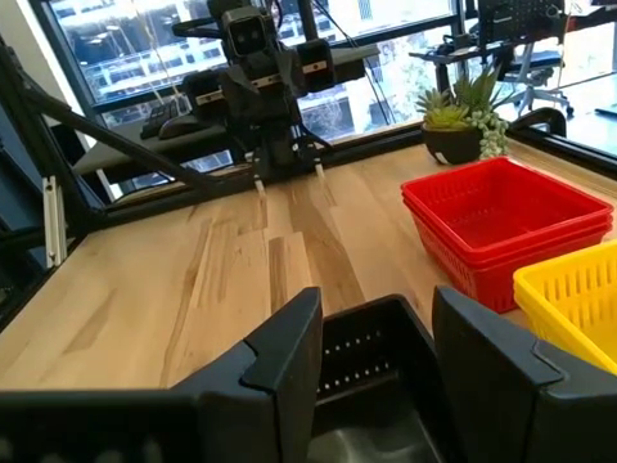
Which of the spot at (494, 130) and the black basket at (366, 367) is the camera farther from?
The spot at (494, 130), I'd say.
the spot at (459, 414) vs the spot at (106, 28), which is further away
The spot at (106, 28), I'd say.
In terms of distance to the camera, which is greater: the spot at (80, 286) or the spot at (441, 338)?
The spot at (80, 286) is farther.
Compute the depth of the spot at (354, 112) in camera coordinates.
The camera is 334.2 cm from the spot at (354, 112).
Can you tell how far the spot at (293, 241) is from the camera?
Estimated at 50.7 cm.
